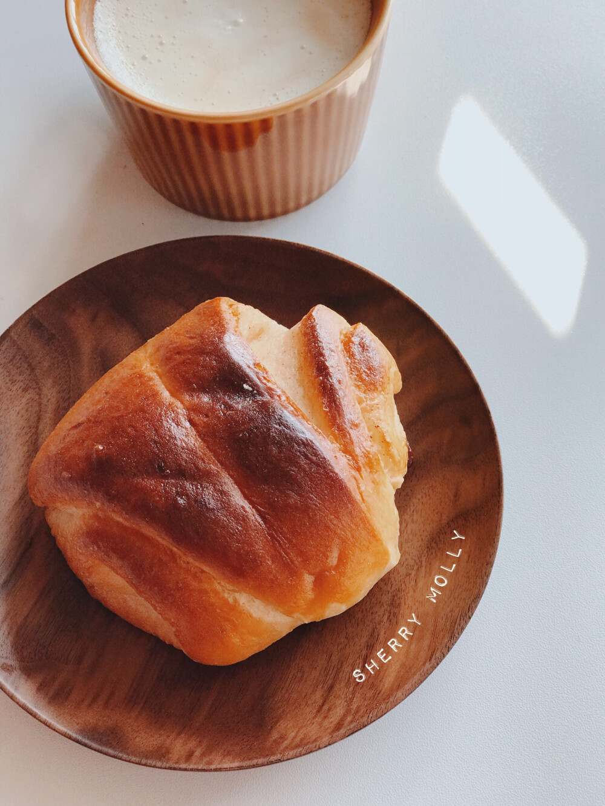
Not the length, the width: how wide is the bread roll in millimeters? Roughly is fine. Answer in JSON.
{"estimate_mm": 102}

